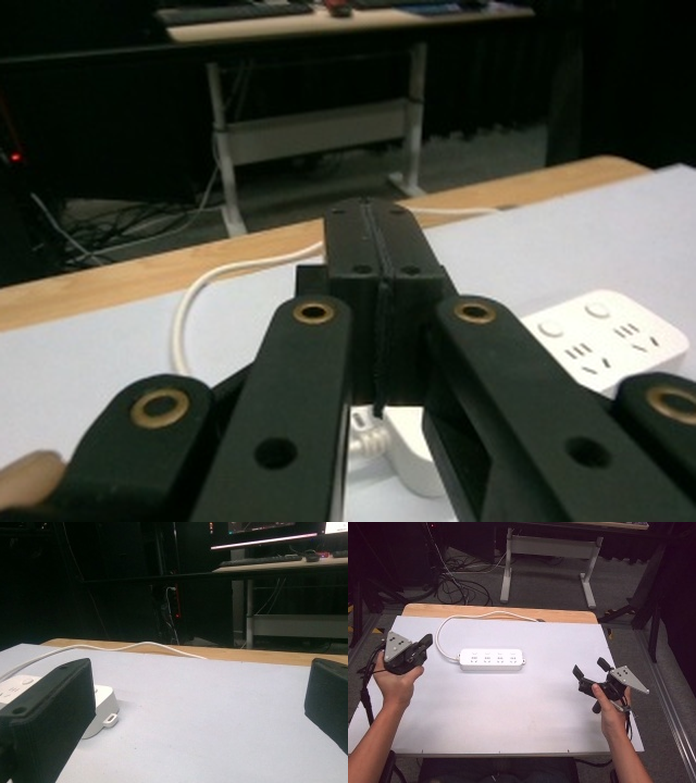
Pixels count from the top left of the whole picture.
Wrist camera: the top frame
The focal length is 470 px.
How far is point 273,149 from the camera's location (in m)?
1.76

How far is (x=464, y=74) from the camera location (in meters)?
2.50

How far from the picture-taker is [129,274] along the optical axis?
0.44 m

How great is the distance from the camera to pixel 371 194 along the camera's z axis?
2.08 metres

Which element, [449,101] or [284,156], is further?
[449,101]

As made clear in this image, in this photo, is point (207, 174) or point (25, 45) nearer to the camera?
point (25, 45)

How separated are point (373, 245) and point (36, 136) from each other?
6.757ft

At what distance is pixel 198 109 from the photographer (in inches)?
70.70

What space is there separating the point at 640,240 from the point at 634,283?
79 millimetres

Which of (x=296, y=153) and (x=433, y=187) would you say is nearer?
(x=296, y=153)

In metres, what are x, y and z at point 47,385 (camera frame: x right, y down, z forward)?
(-0.200, 0.083, 0.302)

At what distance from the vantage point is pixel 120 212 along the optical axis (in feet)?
6.41

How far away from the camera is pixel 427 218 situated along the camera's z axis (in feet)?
1.70

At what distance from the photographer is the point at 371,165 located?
7.704 feet

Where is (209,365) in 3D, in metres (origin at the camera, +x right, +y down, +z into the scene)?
(-0.096, 0.073, 0.322)

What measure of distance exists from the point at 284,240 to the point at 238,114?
1690mm

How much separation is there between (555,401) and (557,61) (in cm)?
171.3
